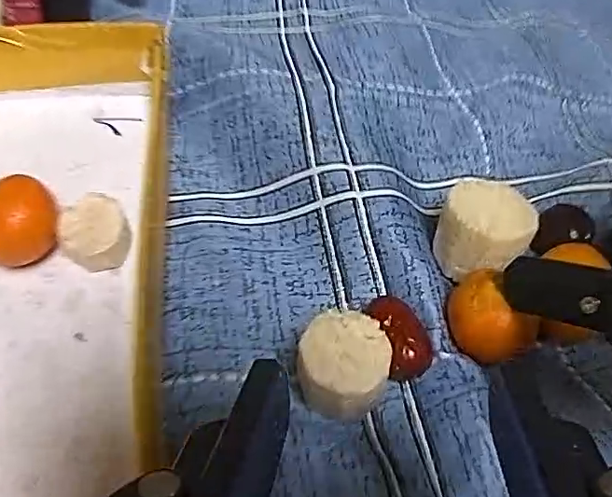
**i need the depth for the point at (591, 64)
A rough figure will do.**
331mm

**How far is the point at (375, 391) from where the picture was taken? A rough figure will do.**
163mm

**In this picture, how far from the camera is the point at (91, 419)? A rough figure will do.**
173mm

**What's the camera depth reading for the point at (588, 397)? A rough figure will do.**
185mm

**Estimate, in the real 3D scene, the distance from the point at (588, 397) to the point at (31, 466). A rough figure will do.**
192mm

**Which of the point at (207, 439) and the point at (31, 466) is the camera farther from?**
the point at (31, 466)

